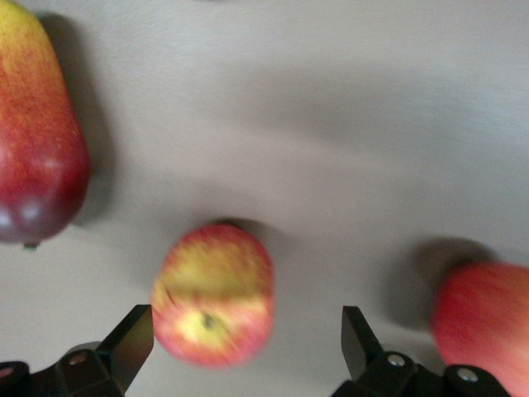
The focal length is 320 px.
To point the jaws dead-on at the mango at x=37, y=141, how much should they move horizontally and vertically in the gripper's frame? 9.6 centimetres left, 9.2 centimetres up
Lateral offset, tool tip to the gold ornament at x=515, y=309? Not in this picture
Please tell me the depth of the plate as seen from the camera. Not in this picture
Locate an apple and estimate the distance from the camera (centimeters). x=213, y=307, 15.7 centimetres
